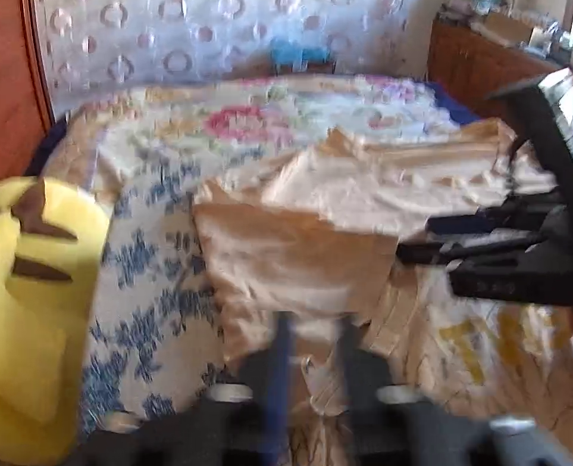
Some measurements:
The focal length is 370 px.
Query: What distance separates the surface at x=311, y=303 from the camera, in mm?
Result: Somewhere near 223 mm.
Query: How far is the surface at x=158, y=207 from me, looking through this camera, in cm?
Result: Somewhere near 31.4 cm.
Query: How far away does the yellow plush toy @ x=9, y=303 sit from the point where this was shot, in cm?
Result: About 30.1 cm from the camera.
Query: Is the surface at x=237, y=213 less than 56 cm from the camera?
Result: yes
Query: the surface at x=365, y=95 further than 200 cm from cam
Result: no
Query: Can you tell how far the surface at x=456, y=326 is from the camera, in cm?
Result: Estimated at 21.7 cm.
